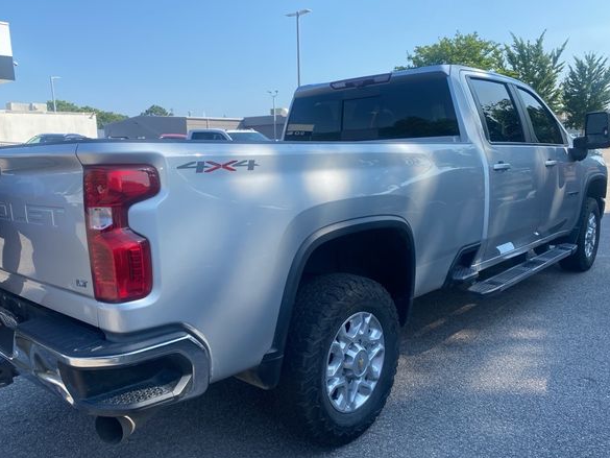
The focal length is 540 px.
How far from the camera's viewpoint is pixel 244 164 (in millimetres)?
2182

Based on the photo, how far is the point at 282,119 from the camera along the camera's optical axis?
1715 inches

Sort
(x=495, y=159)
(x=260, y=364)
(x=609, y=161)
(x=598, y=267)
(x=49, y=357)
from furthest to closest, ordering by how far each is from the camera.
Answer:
(x=609, y=161) → (x=598, y=267) → (x=495, y=159) → (x=260, y=364) → (x=49, y=357)

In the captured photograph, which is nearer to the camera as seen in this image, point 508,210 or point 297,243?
point 297,243

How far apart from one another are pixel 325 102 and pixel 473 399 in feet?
8.85

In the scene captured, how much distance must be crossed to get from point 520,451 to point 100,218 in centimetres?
230

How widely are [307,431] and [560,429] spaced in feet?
4.63

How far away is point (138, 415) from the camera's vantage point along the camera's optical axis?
2000 millimetres

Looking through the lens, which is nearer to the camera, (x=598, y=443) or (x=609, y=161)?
(x=598, y=443)

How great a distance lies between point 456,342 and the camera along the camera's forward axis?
4.15 m

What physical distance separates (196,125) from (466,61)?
1245 inches

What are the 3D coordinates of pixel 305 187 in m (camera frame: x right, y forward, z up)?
(0.00, 2.42, 0.19)

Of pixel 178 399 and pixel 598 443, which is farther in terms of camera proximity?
pixel 598 443

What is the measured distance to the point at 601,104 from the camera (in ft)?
131

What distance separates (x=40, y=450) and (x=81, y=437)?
0.21 meters

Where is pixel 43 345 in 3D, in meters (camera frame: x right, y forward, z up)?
(-0.99, 2.01, -0.44)

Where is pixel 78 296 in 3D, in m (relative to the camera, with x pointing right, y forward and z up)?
(-0.88, 2.08, -0.26)

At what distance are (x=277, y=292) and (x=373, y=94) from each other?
249 cm

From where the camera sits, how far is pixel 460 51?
27.3 meters

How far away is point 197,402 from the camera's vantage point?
3.29 meters

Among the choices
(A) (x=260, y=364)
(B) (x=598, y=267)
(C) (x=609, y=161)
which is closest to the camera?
(A) (x=260, y=364)

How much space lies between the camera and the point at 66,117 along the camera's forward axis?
47433 mm

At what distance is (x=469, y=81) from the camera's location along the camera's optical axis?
4.10 m
